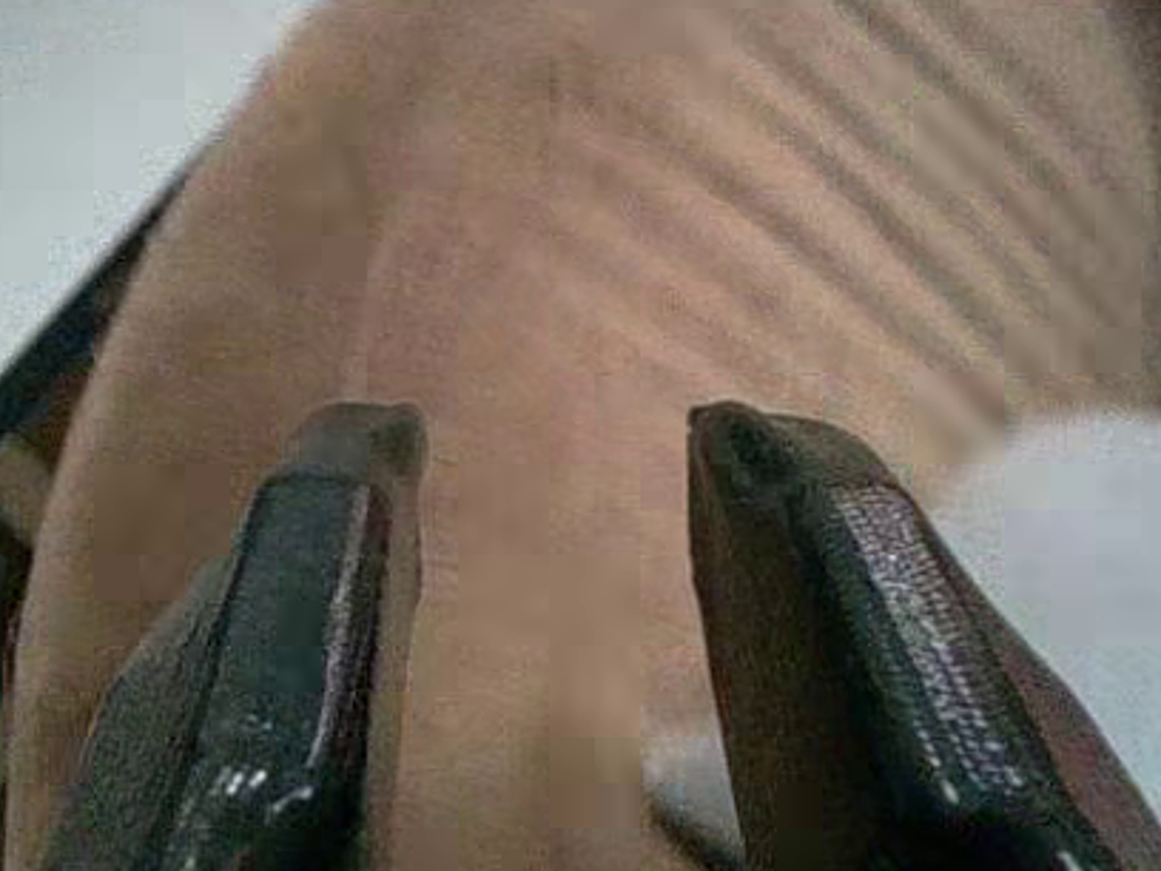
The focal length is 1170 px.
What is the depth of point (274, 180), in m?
0.348
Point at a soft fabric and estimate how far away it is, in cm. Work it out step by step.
Pixel: (758, 92)
Endpoints: (301, 32), (960, 455)
Span in the image = √((960 - 301)² + (455 - 32)²) = 783 px
True span ≈ 25.8 cm
Distance from the camera = focal length · true span / span in the image = 1170 · 25.8 / 783 = 38.6 cm
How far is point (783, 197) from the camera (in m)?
0.388
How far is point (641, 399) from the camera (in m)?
0.335
